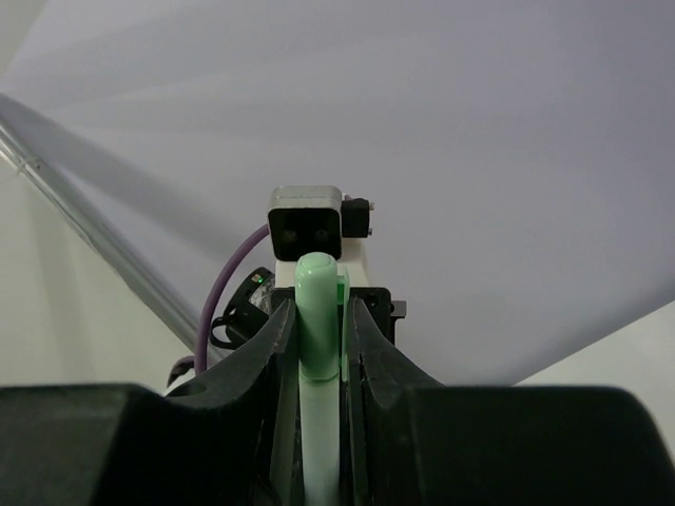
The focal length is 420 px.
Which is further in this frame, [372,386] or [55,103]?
[55,103]

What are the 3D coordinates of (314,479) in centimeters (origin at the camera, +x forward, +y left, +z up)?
(16.0, 1.0, -8.6)

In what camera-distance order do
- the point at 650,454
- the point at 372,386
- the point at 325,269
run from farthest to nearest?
the point at 325,269 → the point at 372,386 → the point at 650,454

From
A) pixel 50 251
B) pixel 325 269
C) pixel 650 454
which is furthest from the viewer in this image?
pixel 50 251

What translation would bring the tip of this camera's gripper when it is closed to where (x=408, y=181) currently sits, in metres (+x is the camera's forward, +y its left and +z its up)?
(0.453, -0.105, 0.127)

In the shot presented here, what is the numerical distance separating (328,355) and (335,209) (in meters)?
0.110

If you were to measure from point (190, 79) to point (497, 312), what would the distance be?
58.5 cm

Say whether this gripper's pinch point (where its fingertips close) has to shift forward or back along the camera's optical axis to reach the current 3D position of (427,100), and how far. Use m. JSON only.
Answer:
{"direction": "forward", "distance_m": 0.409}

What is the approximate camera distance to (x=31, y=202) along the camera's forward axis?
2.951ft

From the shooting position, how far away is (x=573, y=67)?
0.505 m

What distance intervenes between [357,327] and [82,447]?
87 mm

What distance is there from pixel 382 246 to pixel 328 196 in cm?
41.6

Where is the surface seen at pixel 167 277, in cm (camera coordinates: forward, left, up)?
(77.7, 32.2, -4.0)

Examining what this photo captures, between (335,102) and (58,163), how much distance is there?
549 mm

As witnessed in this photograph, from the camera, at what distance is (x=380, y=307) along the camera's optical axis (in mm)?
222

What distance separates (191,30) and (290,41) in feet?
0.496

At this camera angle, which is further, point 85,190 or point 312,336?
point 85,190

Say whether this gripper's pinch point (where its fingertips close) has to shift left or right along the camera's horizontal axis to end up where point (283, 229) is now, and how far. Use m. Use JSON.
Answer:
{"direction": "left", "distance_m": 0.028}

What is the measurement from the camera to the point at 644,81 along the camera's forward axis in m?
0.492

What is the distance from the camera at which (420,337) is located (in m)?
0.688

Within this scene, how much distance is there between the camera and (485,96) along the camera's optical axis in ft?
1.769

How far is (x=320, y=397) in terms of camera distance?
5.81 inches

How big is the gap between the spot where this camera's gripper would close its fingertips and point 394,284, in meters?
0.524

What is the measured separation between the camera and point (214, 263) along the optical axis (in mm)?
736

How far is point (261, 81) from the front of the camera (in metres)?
0.598

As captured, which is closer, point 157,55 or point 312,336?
point 312,336

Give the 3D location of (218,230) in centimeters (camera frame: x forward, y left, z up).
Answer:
(70.8, 20.5, 4.4)
